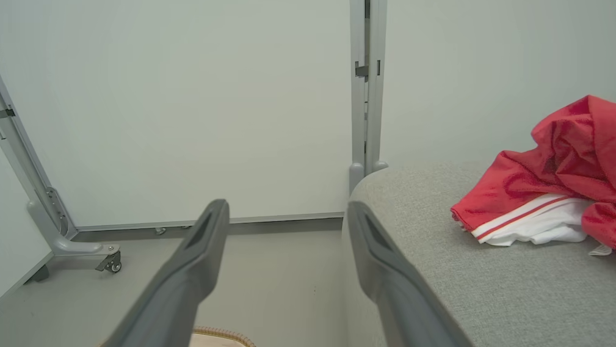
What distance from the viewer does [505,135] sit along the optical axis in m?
0.818

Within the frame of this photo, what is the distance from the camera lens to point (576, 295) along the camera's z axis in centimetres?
26.1

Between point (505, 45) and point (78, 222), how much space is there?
1.319 meters

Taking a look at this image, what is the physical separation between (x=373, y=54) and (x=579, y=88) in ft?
1.651

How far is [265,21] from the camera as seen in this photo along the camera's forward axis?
70.1 cm

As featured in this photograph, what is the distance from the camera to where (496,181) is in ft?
1.138

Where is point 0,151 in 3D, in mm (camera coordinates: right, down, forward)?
(-788, -58, 670)

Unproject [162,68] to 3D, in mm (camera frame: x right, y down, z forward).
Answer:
(-370, -268, 735)

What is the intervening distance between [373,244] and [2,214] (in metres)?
0.989

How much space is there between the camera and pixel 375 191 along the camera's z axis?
50.1 cm

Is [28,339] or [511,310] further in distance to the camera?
[28,339]

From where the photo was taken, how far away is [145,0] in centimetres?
67.0

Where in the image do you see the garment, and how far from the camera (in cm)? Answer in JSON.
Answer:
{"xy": [564, 186], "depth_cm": 33.5}

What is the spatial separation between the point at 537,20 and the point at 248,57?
657mm

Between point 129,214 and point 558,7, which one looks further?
point 129,214

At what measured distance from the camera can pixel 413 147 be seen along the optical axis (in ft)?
2.722

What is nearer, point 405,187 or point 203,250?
point 203,250

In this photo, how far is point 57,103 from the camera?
0.756 metres
